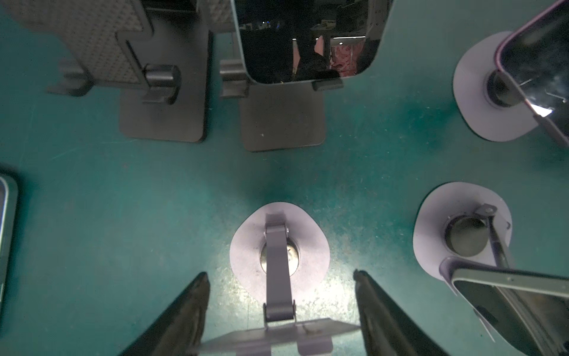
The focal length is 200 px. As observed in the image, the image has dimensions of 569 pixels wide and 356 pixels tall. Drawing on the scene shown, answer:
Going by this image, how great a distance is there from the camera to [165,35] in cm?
16.6

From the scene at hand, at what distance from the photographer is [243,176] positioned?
0.17m

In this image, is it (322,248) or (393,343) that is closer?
(393,343)

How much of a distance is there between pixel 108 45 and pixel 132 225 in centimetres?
13.4

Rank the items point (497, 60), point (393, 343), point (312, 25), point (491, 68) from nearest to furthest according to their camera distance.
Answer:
point (393, 343) → point (312, 25) → point (497, 60) → point (491, 68)

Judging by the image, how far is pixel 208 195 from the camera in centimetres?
17.4

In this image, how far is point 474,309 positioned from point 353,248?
8.1 centimetres

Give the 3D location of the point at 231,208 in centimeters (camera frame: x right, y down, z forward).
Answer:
(-4.3, 3.0, 17.4)

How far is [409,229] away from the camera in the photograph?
175 millimetres

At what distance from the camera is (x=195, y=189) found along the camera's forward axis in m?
0.17

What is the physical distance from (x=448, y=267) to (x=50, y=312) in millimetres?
326

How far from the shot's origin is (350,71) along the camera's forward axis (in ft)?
0.36

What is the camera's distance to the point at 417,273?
0.18 m

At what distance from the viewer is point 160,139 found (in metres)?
0.17

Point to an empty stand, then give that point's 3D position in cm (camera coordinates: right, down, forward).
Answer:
[246,246], at (-3.0, 6.2, 17.5)

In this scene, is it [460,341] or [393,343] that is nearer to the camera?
[393,343]

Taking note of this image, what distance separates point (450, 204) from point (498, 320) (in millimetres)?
78

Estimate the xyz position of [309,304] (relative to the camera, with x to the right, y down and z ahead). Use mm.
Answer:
(25, 110, 176)
